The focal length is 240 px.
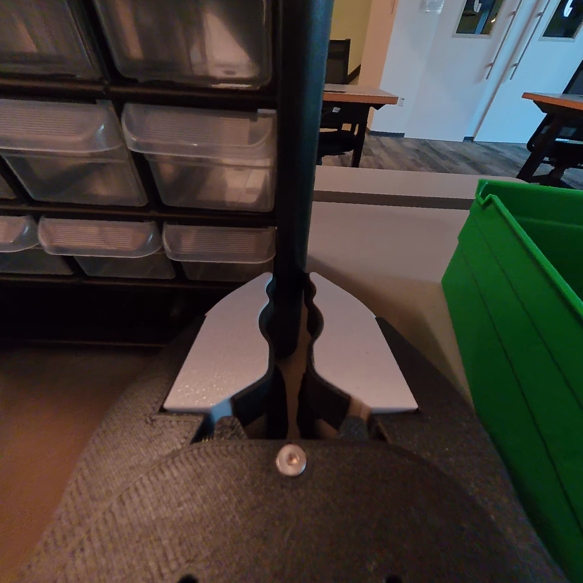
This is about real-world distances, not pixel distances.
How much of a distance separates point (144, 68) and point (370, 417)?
0.132 metres

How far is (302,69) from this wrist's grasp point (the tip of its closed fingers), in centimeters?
9.2

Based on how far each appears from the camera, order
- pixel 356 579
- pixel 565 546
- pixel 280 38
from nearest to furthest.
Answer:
pixel 356 579
pixel 280 38
pixel 565 546

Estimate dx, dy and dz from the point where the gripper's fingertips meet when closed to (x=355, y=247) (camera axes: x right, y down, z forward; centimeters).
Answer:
(8.1, -4.6, 16.1)

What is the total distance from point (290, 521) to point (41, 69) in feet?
0.497

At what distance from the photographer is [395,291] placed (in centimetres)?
25.0

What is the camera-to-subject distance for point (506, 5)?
9.756 ft

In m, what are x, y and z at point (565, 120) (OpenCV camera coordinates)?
(1.752, -1.094, 1.563)

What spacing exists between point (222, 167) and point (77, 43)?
0.055 m

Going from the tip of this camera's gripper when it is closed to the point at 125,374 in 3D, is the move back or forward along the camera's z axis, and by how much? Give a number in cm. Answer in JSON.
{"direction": "forward", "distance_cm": 2.9}

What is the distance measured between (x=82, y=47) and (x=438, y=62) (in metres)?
4.923

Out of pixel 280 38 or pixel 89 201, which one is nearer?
pixel 280 38

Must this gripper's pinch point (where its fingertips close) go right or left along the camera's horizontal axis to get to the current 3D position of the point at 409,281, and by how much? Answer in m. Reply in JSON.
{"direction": "right", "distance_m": 0.128}

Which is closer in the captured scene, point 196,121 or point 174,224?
point 196,121

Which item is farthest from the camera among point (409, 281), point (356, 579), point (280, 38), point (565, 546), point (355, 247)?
point (355, 247)

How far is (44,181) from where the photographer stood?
110mm

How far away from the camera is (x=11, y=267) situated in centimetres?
14.4

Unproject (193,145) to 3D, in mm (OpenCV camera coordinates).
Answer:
(-37, -56, 93)

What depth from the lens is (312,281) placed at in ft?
0.386

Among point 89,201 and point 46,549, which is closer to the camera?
point 46,549

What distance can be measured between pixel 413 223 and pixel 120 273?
0.366m

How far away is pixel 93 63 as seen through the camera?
83mm

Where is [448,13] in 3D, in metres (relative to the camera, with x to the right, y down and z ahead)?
(1.950, -3.463, 3.047)

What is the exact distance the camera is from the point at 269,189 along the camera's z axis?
0.109 metres

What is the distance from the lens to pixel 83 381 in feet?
0.554

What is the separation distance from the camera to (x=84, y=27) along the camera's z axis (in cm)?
7.6

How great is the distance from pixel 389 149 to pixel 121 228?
13.464 feet
